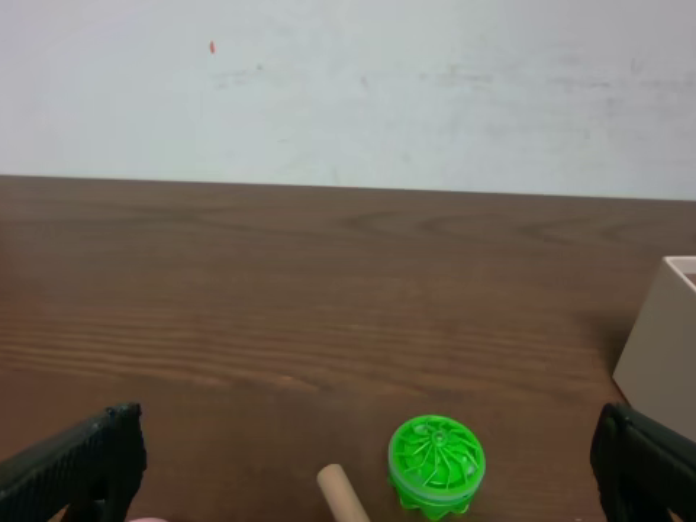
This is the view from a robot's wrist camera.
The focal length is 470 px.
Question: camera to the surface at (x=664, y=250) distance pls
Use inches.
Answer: 19.1 inches.

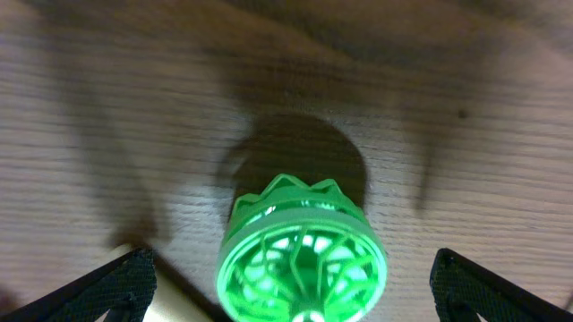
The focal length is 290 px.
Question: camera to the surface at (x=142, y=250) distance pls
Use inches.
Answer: 3.6 inches.

